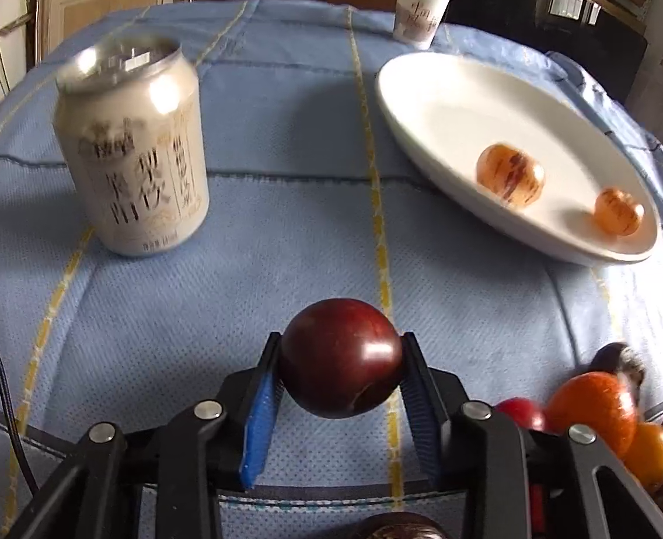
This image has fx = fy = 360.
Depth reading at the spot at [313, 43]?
Approx. 34.8 centimetres

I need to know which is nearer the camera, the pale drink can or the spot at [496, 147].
The pale drink can

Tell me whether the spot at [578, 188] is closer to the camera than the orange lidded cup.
This image doesn't seem to have an orange lidded cup in it.

